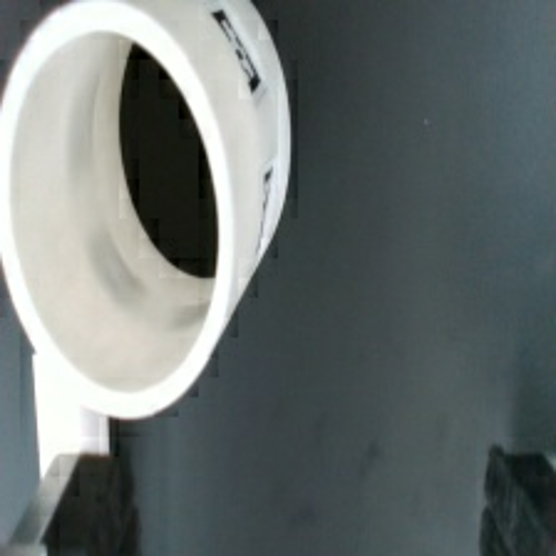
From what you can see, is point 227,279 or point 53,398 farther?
point 53,398

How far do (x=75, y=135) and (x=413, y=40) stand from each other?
0.147m

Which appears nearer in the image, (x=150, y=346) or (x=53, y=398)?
(x=150, y=346)

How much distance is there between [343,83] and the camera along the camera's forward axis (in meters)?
0.190

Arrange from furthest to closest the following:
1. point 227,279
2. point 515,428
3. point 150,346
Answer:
1. point 515,428
2. point 150,346
3. point 227,279

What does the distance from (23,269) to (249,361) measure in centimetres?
12.4

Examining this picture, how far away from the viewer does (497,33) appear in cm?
18.5

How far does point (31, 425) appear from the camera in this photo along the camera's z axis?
0.222m

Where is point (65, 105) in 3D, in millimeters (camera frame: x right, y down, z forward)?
(-67, -29, 122)

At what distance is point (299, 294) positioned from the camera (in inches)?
8.17

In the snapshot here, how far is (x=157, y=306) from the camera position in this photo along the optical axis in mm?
159

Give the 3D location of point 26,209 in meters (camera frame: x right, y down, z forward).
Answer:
(-0.070, -0.010, 0.107)

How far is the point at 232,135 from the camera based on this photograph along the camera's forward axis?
0.105 metres

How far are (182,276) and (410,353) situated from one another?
4.84 inches

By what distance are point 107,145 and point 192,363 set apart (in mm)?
101

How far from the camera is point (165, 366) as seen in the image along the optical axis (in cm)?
11.6

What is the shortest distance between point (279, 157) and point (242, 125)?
0.055m

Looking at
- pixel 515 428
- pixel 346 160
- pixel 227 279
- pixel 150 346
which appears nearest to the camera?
pixel 227 279

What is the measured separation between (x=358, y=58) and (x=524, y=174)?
9.0cm

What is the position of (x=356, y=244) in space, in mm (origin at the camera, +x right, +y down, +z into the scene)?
(38, -8, 203)

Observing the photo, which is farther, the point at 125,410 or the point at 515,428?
the point at 515,428

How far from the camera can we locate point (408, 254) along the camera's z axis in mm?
203

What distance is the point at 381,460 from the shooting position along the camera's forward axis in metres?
0.222
